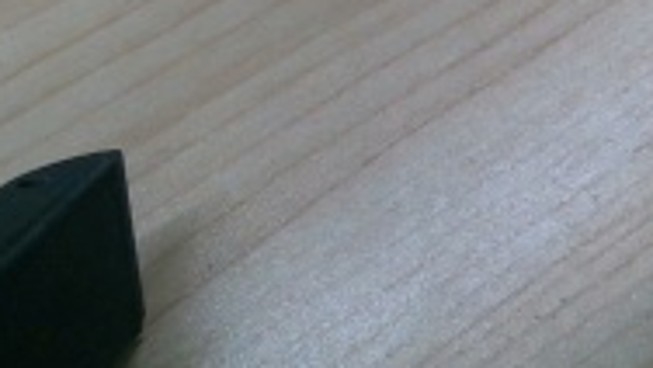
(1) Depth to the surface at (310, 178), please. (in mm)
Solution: That's 147 mm.
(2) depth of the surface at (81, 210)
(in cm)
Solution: The camera is 8.7 cm from the surface at (81, 210).
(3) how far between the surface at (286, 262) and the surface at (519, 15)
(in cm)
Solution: approx 7.1 cm
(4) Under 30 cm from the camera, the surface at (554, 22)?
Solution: yep
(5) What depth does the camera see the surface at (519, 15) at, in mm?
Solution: About 156 mm from the camera.
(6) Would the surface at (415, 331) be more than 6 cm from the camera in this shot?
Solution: yep
